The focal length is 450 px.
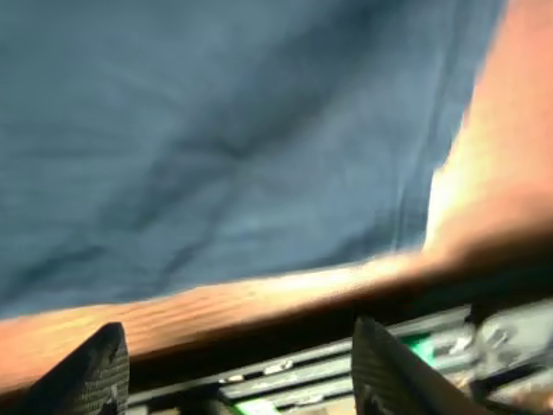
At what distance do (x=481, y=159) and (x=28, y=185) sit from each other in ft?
0.555

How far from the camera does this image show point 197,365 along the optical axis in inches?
9.60

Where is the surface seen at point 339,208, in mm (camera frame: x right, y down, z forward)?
(24, 0, 182)

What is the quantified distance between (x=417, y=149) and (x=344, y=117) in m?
0.031

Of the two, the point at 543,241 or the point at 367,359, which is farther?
the point at 543,241

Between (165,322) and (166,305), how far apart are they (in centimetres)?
1.3

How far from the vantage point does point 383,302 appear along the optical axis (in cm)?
22.2

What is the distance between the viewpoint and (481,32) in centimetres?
14.0

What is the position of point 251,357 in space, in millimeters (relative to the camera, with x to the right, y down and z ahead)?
(-14, 78, 239)

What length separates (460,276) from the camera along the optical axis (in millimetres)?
214

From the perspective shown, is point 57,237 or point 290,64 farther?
point 57,237

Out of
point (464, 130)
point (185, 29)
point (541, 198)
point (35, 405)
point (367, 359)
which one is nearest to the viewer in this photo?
point (35, 405)

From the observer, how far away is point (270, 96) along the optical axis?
14.8 centimetres

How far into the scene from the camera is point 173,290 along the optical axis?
0.680 ft

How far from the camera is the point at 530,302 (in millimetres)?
192

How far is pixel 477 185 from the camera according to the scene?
0.588 feet

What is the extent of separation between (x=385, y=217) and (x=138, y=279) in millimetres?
111

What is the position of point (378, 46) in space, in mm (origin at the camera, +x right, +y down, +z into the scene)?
(31, -50, 140)

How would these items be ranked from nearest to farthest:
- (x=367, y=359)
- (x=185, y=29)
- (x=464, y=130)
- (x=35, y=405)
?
(x=35, y=405) < (x=367, y=359) < (x=185, y=29) < (x=464, y=130)

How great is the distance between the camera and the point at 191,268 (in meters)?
0.199

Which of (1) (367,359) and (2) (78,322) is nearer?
(1) (367,359)

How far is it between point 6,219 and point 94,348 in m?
0.126

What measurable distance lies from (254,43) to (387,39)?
4.1 cm
